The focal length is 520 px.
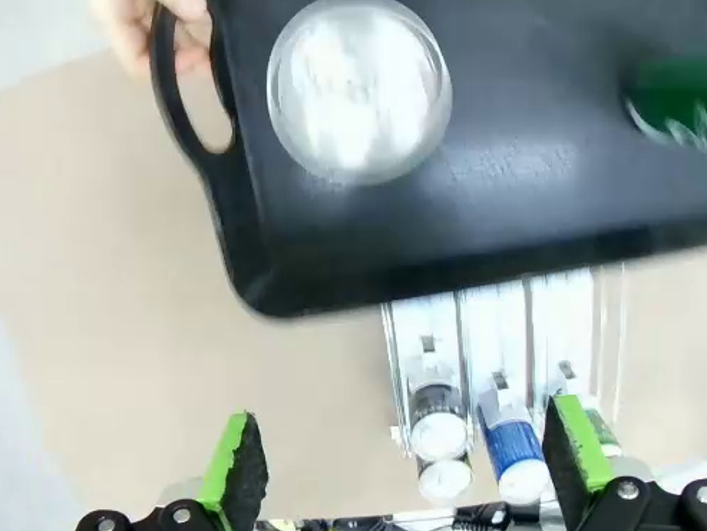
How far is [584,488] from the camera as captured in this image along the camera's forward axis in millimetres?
98

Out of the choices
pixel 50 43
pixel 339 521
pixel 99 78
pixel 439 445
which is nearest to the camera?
pixel 439 445

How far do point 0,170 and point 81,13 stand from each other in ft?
3.423

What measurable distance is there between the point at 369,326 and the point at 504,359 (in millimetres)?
151

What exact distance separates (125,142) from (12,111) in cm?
16.4

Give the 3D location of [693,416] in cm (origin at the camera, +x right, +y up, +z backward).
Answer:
(45.0, -19.9, -56.4)

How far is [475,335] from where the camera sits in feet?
1.750

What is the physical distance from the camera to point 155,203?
20.24 inches

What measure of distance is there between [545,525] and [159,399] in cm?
64.3

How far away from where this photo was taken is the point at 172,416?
590 mm

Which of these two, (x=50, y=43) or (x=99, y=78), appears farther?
(x=50, y=43)

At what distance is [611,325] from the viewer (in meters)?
0.531

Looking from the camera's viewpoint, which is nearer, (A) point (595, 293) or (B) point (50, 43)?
(A) point (595, 293)

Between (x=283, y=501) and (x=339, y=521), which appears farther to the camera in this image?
(x=339, y=521)

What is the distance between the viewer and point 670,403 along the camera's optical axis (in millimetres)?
559

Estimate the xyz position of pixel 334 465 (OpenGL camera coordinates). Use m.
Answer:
(-0.023, -0.243, -0.599)

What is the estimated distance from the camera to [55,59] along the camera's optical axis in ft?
4.246

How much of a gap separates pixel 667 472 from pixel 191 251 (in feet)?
2.792

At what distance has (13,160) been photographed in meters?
0.507

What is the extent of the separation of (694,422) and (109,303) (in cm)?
75.6

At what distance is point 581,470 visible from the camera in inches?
4.01

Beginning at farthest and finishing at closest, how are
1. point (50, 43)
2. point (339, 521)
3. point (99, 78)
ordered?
1. point (50, 43)
2. point (339, 521)
3. point (99, 78)

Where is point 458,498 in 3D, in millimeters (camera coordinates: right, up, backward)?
(133, -296, -607)
